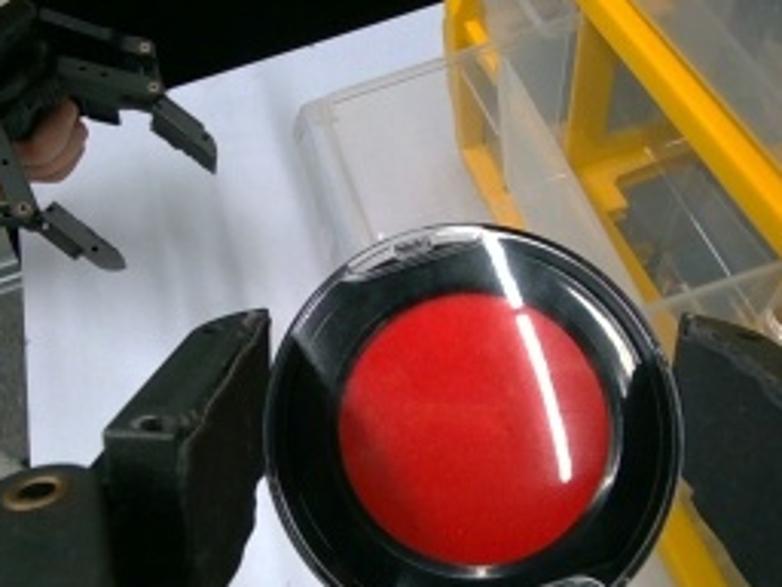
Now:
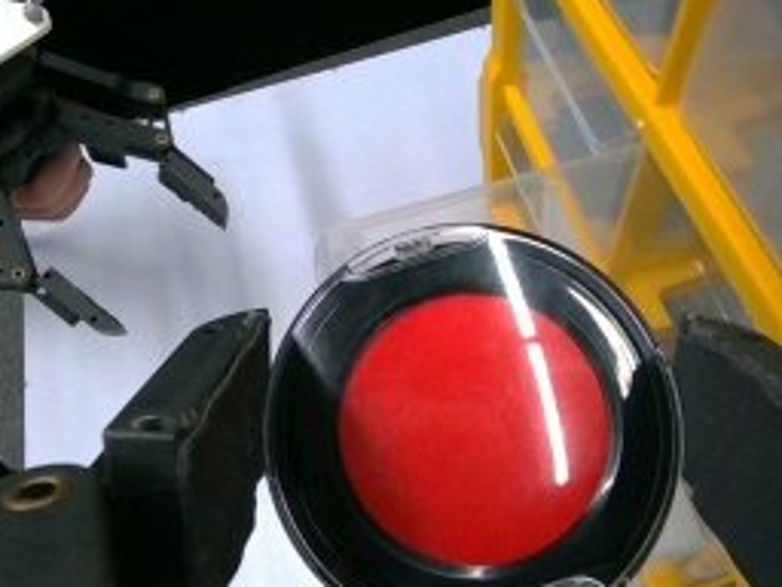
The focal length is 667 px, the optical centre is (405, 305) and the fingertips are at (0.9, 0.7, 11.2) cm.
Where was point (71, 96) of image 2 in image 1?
[67, 50]
